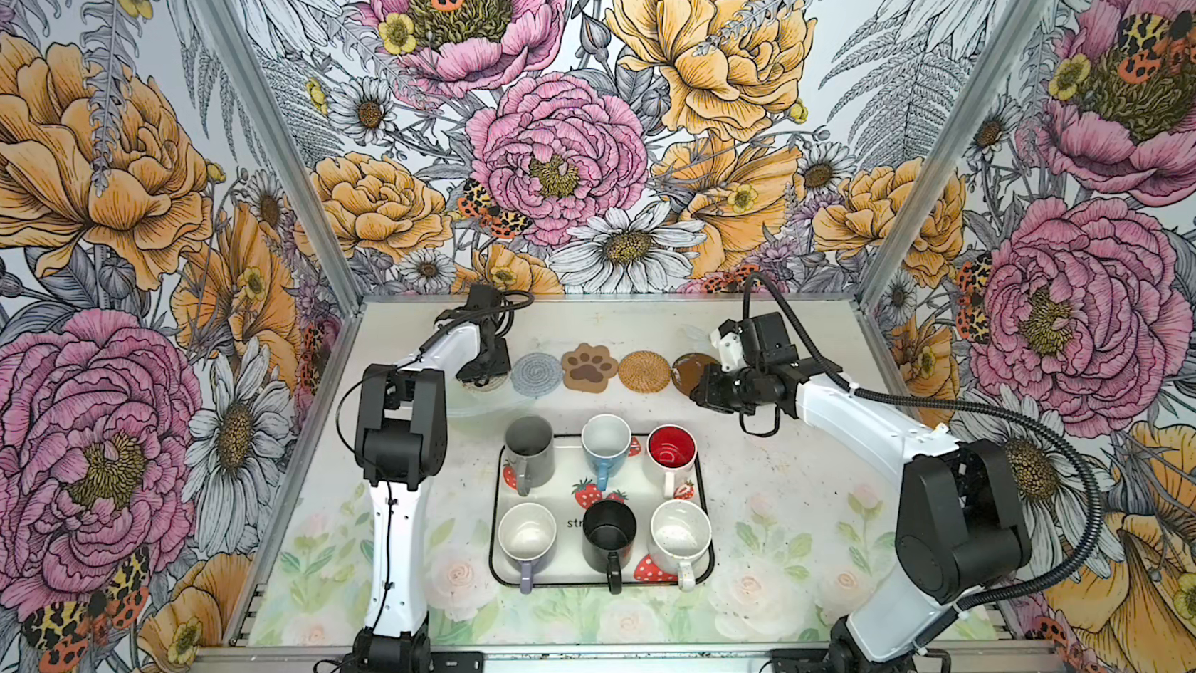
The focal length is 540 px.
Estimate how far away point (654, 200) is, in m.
1.097
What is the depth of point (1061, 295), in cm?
77.6
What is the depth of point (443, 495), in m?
0.935
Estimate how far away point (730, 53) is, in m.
0.891
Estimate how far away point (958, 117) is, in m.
0.946
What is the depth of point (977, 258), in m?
0.944
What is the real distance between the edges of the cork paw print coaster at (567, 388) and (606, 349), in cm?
12.3
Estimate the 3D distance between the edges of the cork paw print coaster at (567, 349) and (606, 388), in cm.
12.2
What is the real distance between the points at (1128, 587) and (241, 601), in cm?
125.5
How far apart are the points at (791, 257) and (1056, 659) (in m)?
0.817
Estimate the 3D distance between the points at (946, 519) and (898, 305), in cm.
82.4
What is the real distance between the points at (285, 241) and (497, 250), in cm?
40.9
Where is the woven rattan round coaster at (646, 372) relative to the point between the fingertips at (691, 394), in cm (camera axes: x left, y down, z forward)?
5.8, -3.0, 18.0
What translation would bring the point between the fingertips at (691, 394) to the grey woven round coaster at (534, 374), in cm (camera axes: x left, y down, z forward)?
28.8, -2.6, 16.9
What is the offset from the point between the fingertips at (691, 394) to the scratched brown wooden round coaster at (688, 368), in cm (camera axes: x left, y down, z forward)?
-2.8, -3.8, 18.9
